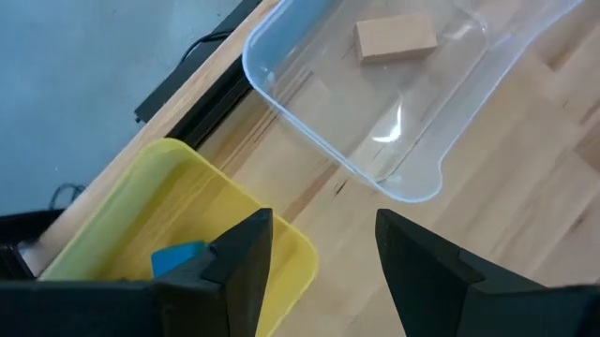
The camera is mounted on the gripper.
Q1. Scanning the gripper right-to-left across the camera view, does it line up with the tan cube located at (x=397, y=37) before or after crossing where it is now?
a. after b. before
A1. b. before

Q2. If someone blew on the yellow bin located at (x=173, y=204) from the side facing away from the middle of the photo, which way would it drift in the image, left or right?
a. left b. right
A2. b. right

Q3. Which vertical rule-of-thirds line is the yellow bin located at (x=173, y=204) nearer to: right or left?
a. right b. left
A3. b. left

